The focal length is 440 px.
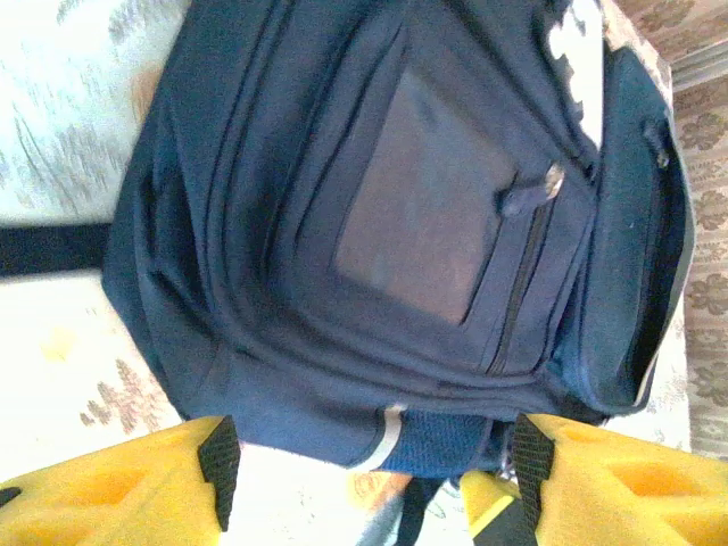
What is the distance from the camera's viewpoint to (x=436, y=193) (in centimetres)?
17.6

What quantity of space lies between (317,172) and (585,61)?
0.642 ft

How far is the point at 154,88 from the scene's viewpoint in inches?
8.88

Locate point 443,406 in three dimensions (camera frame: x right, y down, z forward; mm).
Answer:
(34, 61, 202)

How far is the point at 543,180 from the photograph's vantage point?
0.206 metres

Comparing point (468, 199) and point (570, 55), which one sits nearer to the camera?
point (468, 199)

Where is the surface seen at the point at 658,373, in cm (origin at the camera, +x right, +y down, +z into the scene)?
(39.1, 13.5, 59.0)

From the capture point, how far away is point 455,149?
178 millimetres

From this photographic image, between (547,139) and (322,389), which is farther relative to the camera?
(547,139)

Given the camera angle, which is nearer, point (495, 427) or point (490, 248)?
point (490, 248)

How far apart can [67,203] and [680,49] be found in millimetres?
939

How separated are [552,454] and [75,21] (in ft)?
0.857

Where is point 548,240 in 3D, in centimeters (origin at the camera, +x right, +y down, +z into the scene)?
(8.9, -1.6, 21.7)

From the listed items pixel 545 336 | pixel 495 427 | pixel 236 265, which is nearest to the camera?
pixel 236 265

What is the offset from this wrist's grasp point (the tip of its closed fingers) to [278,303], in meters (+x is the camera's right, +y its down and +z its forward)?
(-0.032, -0.024, 0.058)

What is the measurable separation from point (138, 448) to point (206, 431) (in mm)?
11

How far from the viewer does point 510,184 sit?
196 mm

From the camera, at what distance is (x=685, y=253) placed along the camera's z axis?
0.320m

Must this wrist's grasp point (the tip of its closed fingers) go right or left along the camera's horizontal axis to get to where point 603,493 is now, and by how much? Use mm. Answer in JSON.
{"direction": "right", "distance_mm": 31}

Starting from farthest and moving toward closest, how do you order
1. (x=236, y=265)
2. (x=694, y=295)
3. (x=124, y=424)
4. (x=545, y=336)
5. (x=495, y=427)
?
(x=694, y=295), (x=495, y=427), (x=545, y=336), (x=124, y=424), (x=236, y=265)

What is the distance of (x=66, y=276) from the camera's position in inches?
7.70

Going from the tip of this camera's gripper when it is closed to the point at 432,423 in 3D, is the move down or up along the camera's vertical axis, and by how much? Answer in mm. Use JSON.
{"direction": "down", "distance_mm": 43}

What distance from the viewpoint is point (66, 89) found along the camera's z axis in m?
0.202

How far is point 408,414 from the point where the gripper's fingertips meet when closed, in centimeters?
13.2

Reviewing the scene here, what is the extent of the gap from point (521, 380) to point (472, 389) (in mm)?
31

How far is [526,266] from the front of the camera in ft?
0.690

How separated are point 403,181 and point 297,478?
0.185 m
